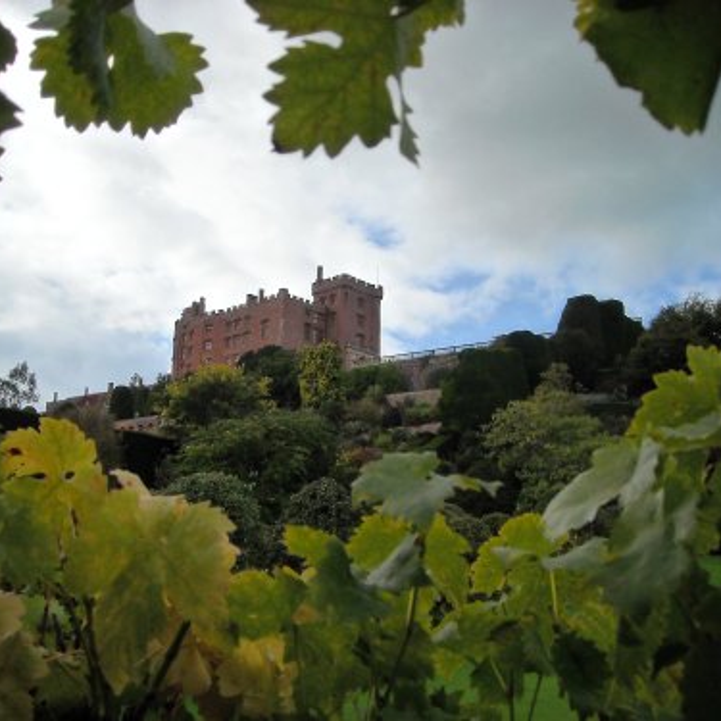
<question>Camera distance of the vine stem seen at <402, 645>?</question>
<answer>The depth is 1.026 m.</answer>
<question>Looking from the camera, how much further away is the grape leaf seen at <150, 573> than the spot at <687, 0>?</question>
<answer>I'd say 0.273 m.</answer>
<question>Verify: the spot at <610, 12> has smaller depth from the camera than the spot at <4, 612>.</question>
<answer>yes</answer>
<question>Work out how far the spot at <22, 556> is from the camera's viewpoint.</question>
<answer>Its depth is about 0.996 m.</answer>
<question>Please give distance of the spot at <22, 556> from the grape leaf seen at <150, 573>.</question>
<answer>roughly 0.125 m</answer>
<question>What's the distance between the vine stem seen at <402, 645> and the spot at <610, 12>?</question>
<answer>It comes to 0.596 m.</answer>
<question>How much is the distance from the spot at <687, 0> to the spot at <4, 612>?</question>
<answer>Around 0.777 m.</answer>
